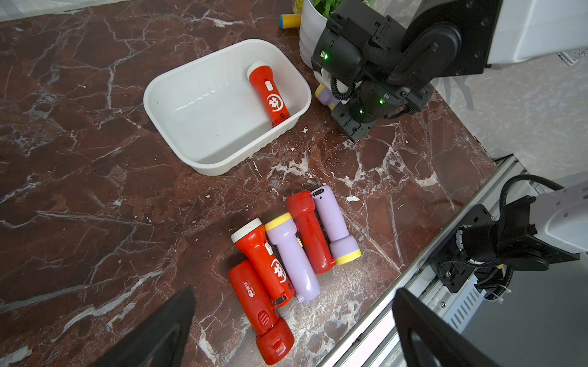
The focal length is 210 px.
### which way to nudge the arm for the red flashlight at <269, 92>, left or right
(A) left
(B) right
(A) left

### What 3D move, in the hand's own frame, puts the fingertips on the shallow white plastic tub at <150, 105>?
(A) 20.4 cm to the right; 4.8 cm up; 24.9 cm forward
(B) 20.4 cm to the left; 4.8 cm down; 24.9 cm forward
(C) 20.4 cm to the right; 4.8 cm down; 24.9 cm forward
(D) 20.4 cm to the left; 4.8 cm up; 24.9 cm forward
(D) 20.4 cm to the left; 4.8 cm up; 24.9 cm forward

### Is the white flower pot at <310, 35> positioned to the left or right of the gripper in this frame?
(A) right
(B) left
(A) right

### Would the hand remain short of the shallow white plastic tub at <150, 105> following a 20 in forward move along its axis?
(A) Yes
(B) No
(B) No

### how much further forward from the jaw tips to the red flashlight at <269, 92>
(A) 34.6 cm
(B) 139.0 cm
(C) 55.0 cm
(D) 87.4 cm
(A) 34.6 cm

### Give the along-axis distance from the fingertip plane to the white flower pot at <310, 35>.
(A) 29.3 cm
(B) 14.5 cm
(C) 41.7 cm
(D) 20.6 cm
(C) 41.7 cm

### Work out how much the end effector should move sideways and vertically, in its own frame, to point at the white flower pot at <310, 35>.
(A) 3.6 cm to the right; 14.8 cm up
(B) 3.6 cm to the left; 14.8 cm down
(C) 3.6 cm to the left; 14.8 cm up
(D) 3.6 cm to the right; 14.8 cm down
(A) 3.6 cm to the right; 14.8 cm up

